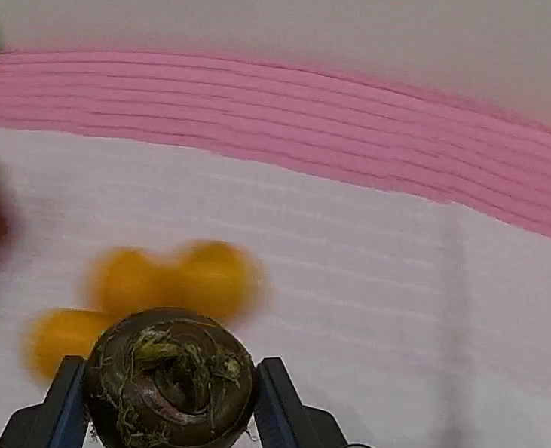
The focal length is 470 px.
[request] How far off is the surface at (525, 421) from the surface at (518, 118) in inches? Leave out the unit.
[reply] 11.7
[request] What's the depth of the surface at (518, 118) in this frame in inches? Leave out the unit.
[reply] 15.5
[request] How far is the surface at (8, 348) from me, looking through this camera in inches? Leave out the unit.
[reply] 7.7
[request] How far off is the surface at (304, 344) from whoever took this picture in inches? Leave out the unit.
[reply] 8.7
